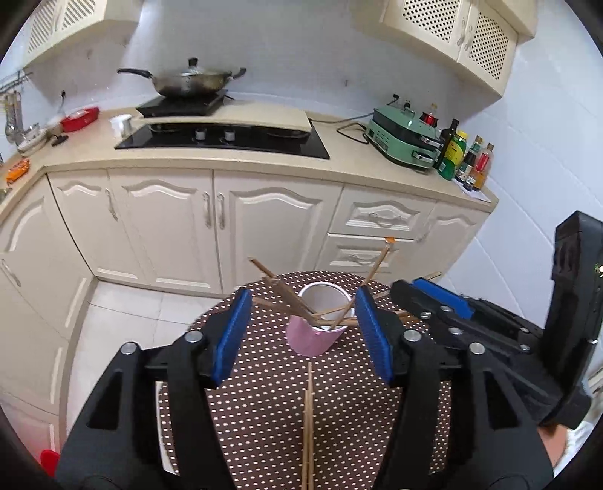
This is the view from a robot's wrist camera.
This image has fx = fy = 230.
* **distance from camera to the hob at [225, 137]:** 0.66 m.
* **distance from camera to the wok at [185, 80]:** 0.58 m.
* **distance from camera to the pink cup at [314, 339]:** 0.29 m.
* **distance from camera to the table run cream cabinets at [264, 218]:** 0.77 m.
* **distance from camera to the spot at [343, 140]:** 0.90 m.
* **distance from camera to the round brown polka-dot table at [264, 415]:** 0.26 m.
